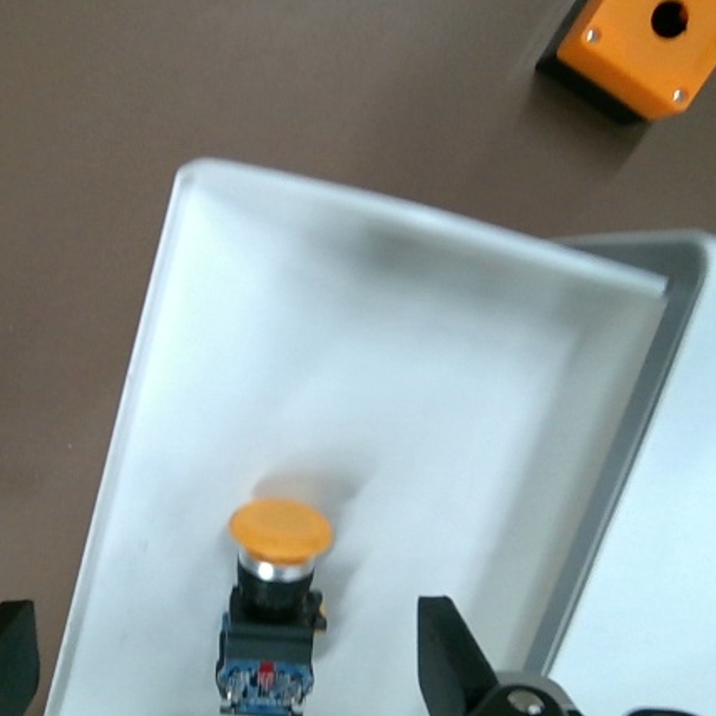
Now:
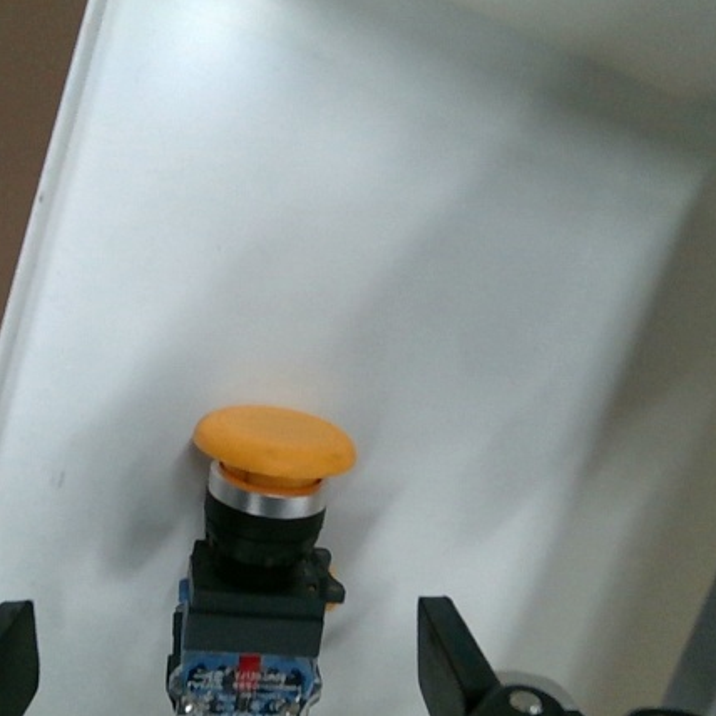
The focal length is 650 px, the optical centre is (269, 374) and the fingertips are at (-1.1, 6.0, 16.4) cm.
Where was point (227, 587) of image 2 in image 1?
[252, 620]
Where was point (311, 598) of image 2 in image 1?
[306, 627]
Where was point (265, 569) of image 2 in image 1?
[274, 610]
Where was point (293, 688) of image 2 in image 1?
[295, 683]
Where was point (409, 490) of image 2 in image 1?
[376, 549]
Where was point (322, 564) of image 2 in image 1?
[315, 602]
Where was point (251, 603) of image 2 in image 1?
[265, 632]
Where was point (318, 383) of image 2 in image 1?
[310, 485]
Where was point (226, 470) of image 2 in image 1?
[248, 550]
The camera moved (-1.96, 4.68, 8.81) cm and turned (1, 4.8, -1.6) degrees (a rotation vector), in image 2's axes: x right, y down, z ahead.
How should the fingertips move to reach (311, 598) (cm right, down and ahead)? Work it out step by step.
Match in image 1: (306, 627)
Lens distortion: small
Corrected for the turn = (306, 627) rotated by (-1, -4.8, 1.6) degrees = (244, 640)
Disparity in x = 244 − 311 = -67 px
Pixels from centre = 244 − 269 = -25 px
Depth = (focal length × move right − pixels from centre × move ahead) / disparity = (650 × (-1.96) − (-25) × 8.81) / (-67) = (-1274 − (-220.25)) / (-67) = -1053.75 / (-67) = 15.7 cm
Right of the camera = (x − centre x) × depth / focal length = (311 − 269) × 15.7 / 650 = 1.0 cm
Down from the camera = (y − centre y) × depth / focal length = (598 − 374) × 15.7 / 650 = 5.4 cm
From the fingertips = (right, down, depth) − fingertips = (1.0, 5.4, 15.7) − (-1.1, 6.0, 16.4) = (2.1, -0.6, -0.7) cm
Between the fingers? maybe
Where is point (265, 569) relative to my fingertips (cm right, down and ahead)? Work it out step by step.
Match in image 1: (274, 610)
Lens distortion: small
Corrected for the turn = (274, 610) rotated by (-1, -4.8, 1.6) degrees = (212, 623)
Disparity in y = 623 − 569 = 54 px
Pixels from centre = 623 − 374 = 249 px
Depth = (focal length × move down − pixels from centre × move ahead) / disparity = (650 × 4.68 − 249 × 8.81) / 54 = (3042 − 2193.69) / 54 = 848.31 / 54 = 15.7 cm
Right of the camera = (x − centre x) × depth / focal length = (265 − 269) × 15.7 / 650 = -0.1 cm
Down from the camera = (y − centre y) × depth / focal length = (569 − 374) × 15.7 / 650 = 4.7 cm
From the fingertips = (right, down, depth) − fingertips = (-0.1, 4.7, 15.7) − (-1.1, 6.0, 16.4) = (1.0, -1.3, -0.7) cm
Between the fingers? maybe
